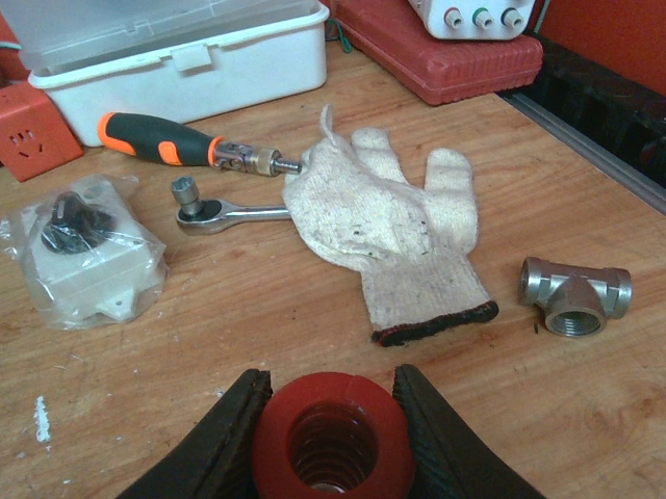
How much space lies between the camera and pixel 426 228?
9.59 inches

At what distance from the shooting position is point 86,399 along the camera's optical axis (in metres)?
0.207

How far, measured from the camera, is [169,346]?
0.734 ft

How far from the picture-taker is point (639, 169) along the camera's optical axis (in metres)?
0.311

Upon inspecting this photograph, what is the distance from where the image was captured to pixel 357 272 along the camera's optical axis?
247 millimetres

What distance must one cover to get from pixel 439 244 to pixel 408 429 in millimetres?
175

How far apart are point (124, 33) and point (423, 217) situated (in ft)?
0.940

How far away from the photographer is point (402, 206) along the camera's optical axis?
0.823ft

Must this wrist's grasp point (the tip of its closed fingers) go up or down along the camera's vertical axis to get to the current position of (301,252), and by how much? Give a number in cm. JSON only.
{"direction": "up", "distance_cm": 3.0}

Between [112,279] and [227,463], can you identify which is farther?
[112,279]

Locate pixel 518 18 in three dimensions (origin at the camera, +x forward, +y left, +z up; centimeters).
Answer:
(33.8, -16.0, 19.4)

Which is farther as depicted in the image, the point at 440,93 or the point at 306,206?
the point at 440,93

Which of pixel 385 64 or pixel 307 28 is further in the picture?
pixel 385 64

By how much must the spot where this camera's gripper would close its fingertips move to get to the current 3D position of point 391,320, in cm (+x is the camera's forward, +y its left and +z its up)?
(11.5, -3.2, -0.5)

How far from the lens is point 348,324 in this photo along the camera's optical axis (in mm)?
222

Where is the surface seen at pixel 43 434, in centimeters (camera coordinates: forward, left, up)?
(19.7, 14.1, -9.2)

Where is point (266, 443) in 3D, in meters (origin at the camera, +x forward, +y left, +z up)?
(0.076, 0.012, -0.037)

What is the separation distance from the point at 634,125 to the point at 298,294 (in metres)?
0.289

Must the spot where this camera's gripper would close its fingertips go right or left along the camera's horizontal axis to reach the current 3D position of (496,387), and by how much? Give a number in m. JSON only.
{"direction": "right", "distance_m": 0.078}

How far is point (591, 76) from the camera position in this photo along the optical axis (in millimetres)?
346

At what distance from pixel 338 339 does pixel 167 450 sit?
0.318 ft

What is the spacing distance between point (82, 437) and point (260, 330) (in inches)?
3.88

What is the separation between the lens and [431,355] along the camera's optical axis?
20.4 centimetres

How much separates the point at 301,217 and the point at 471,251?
0.107 meters

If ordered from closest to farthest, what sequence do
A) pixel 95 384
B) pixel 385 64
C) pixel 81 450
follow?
pixel 81 450 < pixel 95 384 < pixel 385 64

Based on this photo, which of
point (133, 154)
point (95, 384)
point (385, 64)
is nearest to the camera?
point (95, 384)

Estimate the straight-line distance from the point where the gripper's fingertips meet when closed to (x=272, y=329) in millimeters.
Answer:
134
